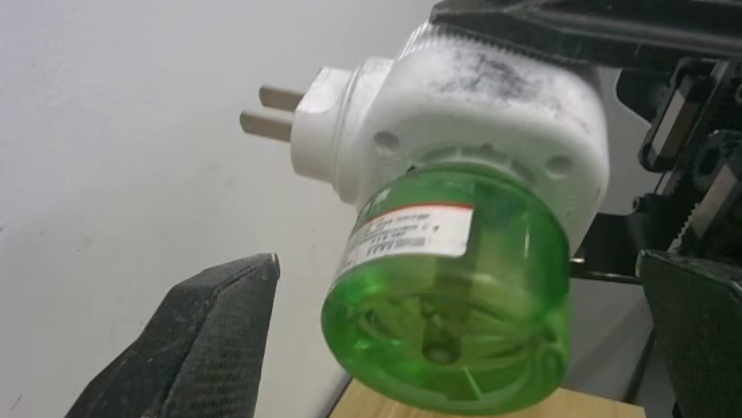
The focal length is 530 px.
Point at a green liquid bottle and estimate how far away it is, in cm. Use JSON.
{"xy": [446, 309], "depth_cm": 8.2}
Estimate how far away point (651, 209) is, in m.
0.141
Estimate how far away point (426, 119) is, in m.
0.091
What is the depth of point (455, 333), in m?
0.086
